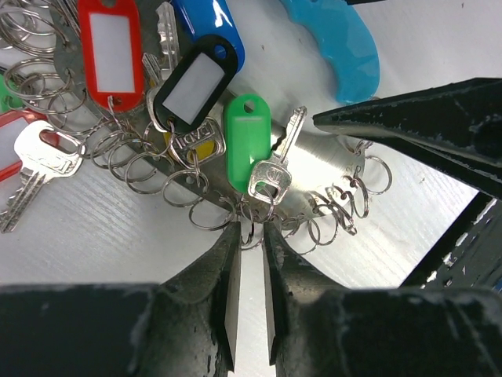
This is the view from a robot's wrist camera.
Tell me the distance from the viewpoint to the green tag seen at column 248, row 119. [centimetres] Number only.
14.6
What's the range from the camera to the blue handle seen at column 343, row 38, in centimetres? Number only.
15.3
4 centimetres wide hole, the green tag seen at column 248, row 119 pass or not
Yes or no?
yes
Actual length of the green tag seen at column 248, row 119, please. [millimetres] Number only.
43
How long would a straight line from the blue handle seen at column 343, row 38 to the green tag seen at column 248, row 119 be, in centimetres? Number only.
6.5
